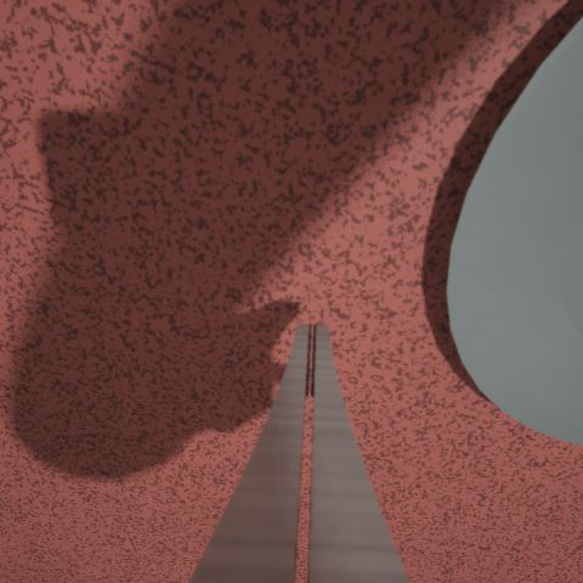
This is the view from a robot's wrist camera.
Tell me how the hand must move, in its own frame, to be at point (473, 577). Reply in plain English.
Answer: 0.116 m to the right, 0.238 m down and 0.024 m forward from the fingertips.
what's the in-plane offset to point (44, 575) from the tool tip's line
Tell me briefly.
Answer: I'd say 0.210 m to the left and 0.262 m down.
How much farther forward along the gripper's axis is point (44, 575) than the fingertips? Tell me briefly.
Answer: 0.025 m in the pointing direction.
